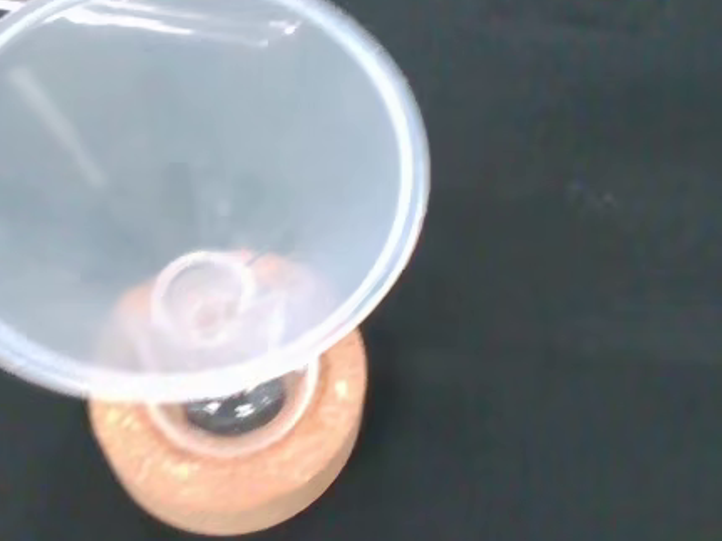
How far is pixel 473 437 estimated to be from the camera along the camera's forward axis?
326mm

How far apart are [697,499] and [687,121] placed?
146mm

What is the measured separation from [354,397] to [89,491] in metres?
0.08

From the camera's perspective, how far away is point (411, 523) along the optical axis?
314 millimetres

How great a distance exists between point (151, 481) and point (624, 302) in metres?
0.17

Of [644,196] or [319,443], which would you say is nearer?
[319,443]

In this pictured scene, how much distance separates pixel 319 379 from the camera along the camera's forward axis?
307mm

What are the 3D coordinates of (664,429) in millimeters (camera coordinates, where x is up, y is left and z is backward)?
(-52, -98, -330)

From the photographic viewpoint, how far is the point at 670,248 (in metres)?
0.36

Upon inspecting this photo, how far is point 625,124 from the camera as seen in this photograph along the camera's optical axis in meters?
0.38

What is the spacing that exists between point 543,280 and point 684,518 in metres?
0.09

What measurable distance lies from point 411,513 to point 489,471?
0.092 feet

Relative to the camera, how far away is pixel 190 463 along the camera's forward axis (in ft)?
0.97

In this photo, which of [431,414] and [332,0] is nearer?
[431,414]

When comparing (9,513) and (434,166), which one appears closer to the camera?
(9,513)

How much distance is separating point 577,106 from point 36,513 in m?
0.24

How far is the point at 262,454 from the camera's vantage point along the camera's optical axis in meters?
0.30

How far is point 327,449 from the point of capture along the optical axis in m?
0.30

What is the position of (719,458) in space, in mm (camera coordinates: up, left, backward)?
(-60, -115, -326)

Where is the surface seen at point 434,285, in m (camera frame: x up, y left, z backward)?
(-0.005, -0.025, -0.350)

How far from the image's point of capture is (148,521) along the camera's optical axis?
311 mm
